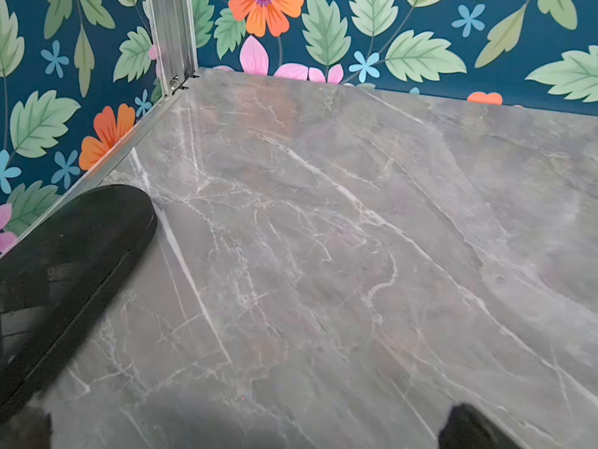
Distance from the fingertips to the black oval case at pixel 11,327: 0.14 metres.
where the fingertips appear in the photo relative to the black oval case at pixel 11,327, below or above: Below.
